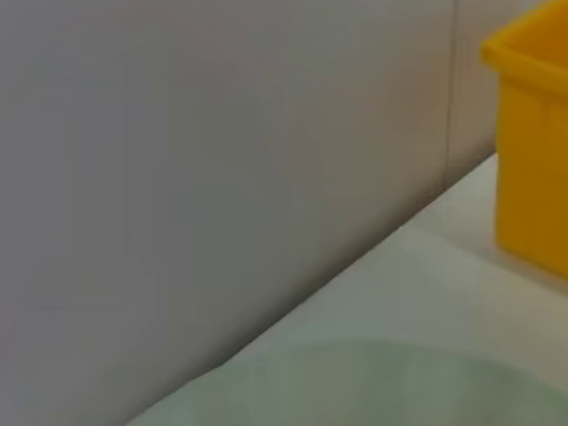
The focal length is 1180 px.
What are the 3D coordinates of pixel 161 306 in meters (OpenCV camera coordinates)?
(-0.051, 0.039, 0.502)

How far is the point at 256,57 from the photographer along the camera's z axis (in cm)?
48.7

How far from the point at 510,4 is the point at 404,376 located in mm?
261

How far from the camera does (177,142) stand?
0.470 m

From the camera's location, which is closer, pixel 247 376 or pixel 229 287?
pixel 247 376

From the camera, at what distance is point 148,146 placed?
1.506ft

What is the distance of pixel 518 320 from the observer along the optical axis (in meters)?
0.549

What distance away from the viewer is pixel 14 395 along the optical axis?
45.6 cm

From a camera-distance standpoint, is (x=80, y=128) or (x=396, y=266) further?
(x=396, y=266)

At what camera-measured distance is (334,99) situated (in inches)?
21.23

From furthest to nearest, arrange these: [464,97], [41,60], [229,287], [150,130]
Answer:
[464,97] → [229,287] → [150,130] → [41,60]

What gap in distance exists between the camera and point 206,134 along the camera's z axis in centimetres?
48.1

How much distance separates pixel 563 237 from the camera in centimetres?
55.3

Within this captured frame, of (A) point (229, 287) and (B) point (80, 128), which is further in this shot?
(A) point (229, 287)

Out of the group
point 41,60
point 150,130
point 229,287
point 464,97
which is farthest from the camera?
point 464,97

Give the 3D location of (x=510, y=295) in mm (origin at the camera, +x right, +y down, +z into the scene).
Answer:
(110, 40, 565)

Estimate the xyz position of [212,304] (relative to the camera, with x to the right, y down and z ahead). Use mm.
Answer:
(-31, 41, 528)

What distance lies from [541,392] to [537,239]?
0.147 meters

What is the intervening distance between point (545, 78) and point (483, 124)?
0.157m

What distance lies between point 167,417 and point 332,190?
17.1 centimetres

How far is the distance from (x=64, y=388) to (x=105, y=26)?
0.147m

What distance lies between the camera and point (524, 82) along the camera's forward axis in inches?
20.26
